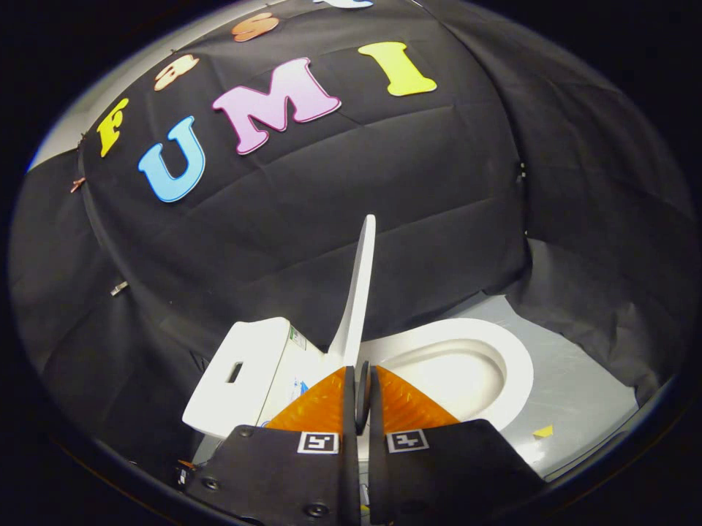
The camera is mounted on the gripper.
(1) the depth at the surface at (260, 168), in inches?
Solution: Around 27.8 in.
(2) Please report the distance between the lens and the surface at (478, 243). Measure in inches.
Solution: The surface at (478, 243) sits about 35.5 in away.
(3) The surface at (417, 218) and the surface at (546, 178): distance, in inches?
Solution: Around 22.3 in.
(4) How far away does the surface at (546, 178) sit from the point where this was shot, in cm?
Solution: 58.6 cm from the camera.
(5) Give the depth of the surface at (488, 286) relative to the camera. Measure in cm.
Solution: Estimated at 105.1 cm.
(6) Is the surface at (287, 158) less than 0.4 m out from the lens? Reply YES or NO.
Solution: NO
